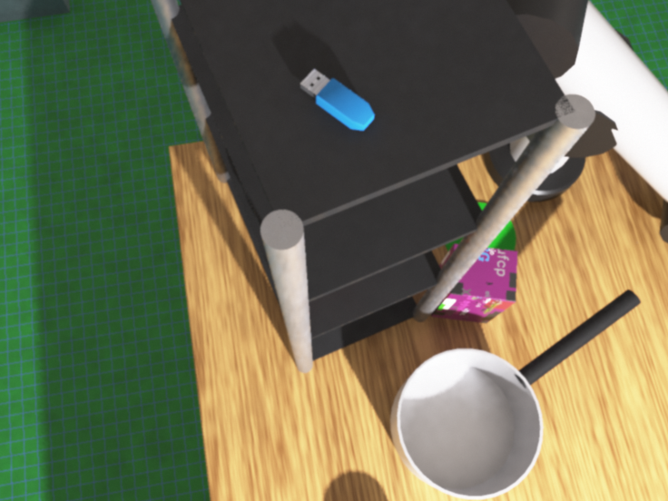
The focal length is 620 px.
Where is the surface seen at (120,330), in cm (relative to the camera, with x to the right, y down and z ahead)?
(-53.7, 20.2, 154.4)

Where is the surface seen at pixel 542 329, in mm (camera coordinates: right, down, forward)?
(286, 109, 850)

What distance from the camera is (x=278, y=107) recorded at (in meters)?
0.336

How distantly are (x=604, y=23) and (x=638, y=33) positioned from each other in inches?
55.97

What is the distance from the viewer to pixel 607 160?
0.931 meters

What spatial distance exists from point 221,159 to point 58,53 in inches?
48.51

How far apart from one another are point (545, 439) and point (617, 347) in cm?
16.5

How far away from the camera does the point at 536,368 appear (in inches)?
28.95

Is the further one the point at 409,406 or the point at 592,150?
the point at 409,406

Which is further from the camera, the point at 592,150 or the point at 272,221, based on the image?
the point at 592,150

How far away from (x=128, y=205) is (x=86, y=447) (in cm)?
62.1

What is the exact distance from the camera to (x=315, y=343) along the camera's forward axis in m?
0.829

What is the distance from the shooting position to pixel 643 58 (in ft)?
5.990

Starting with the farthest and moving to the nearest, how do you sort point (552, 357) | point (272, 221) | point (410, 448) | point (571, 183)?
point (571, 183)
point (410, 448)
point (552, 357)
point (272, 221)

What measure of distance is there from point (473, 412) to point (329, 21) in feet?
1.970

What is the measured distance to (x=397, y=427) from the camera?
72.2 centimetres

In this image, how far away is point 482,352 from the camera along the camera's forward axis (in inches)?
29.24

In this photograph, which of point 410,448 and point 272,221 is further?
point 410,448

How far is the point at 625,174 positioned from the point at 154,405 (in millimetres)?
1147

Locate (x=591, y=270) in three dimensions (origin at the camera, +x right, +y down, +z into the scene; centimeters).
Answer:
(36.5, 2.8, 87.8)

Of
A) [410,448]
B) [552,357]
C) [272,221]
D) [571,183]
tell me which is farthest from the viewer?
[571,183]

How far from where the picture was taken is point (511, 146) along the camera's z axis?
0.889m

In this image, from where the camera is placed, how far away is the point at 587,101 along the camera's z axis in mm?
341
